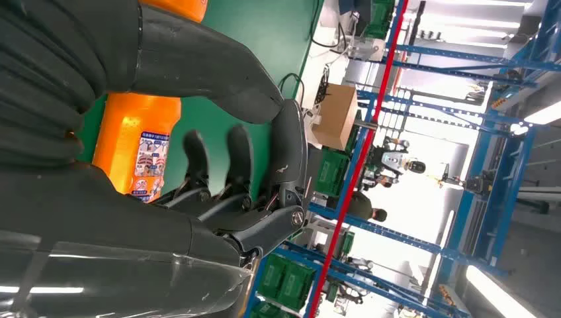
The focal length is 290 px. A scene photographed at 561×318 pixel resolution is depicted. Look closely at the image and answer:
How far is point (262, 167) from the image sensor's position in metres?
0.813

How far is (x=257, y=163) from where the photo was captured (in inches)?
30.64

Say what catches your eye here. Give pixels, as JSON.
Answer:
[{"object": "bottle", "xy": [135, 149]}]
